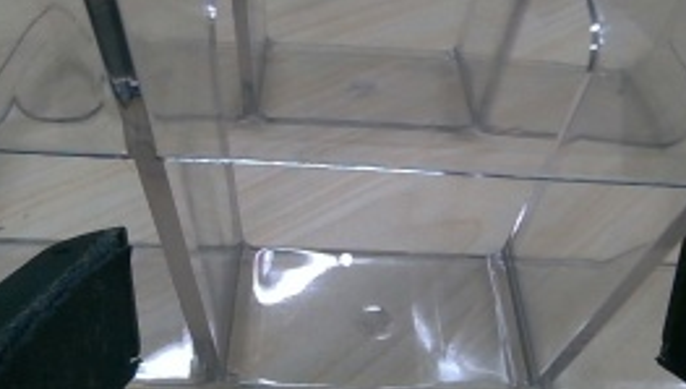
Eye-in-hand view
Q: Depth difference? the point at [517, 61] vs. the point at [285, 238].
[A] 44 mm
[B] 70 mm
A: B
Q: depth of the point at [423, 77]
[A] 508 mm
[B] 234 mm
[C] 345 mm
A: B
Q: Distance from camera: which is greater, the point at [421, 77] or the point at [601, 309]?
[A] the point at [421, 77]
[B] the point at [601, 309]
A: A
